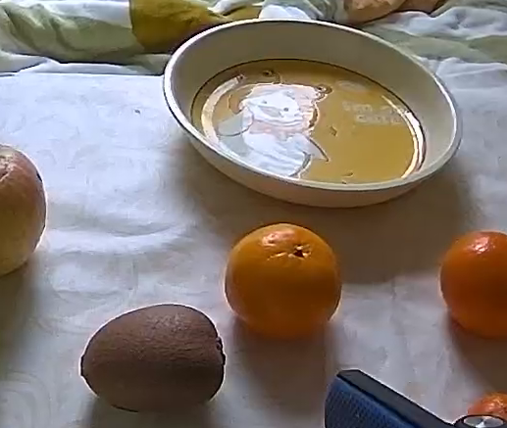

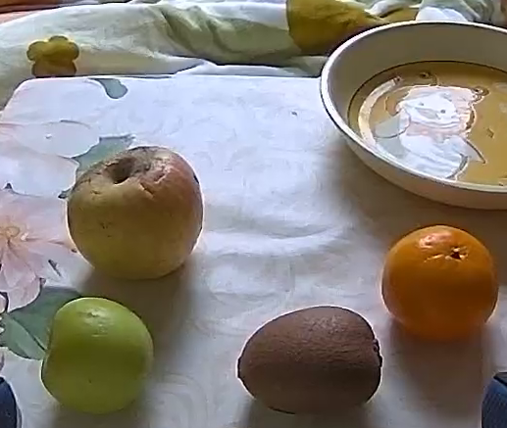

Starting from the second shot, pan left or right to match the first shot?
right
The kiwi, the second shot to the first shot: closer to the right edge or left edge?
left edge
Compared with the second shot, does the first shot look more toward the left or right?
right
